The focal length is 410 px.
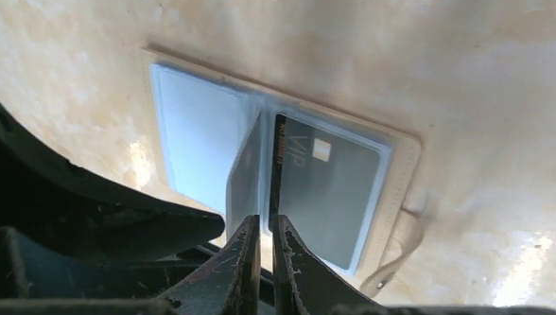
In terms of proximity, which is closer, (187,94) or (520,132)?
(520,132)

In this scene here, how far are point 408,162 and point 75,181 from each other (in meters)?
0.136

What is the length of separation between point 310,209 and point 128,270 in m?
0.115

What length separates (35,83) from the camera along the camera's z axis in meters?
0.315

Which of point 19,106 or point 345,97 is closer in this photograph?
point 345,97

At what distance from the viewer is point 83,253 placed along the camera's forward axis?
161mm

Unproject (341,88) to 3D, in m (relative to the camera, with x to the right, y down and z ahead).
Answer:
(0.028, -0.030, 0.182)

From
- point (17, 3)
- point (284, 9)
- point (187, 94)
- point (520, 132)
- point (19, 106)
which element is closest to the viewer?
point (520, 132)

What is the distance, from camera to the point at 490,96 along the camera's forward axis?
15.2 cm

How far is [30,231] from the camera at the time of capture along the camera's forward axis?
139 mm

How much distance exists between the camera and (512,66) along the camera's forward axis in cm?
14.3

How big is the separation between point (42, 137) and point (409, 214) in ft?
1.051

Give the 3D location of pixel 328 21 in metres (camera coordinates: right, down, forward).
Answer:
(0.021, -0.056, 0.168)

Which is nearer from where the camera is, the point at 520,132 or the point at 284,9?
the point at 520,132

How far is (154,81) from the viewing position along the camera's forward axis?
22.8 cm

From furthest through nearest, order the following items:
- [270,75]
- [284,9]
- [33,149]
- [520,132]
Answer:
[270,75] → [284,9] → [520,132] → [33,149]

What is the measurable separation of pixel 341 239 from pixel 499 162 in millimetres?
93

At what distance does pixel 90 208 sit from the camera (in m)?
0.146

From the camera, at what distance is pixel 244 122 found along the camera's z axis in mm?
216

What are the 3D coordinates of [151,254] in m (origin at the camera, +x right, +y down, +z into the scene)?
(-0.057, 0.044, 0.185)

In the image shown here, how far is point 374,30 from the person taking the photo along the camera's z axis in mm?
161

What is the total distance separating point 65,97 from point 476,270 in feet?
0.962

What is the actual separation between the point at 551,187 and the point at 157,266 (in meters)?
0.152
